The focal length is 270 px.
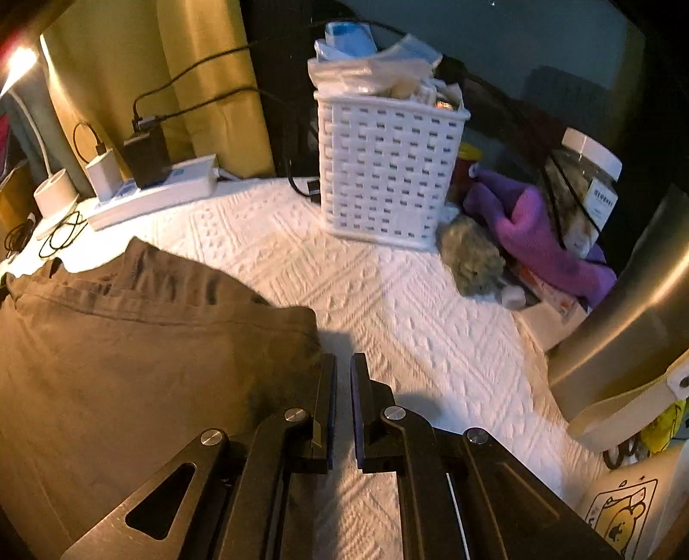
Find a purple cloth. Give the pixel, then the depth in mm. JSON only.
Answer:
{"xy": [538, 233], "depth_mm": 144}

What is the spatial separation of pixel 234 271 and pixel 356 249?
96 mm

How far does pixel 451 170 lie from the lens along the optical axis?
154 mm

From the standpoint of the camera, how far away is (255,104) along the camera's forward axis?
0.640 ft

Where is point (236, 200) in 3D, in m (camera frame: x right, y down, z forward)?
(-0.111, -0.098, 0.250)

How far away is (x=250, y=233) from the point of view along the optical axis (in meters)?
0.216

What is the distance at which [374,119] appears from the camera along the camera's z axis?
0.133m

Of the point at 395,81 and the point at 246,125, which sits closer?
the point at 395,81

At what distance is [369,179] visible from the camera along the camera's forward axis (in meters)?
0.168

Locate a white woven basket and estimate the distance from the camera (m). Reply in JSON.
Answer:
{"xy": [388, 172], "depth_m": 0.161}

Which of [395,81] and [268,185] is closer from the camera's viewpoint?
[395,81]

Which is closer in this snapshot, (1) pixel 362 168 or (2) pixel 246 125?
(1) pixel 362 168

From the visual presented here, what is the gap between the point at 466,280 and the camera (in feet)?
0.562

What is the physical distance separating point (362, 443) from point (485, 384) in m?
0.109

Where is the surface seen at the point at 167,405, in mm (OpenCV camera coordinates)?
(-93, 59, 108)

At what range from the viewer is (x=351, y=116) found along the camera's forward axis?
0.439 ft

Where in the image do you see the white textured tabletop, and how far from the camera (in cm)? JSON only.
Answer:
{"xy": [388, 302], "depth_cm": 17.5}

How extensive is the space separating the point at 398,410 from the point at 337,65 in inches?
6.94

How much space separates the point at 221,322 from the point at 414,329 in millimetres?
119

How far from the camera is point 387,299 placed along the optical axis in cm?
17.6
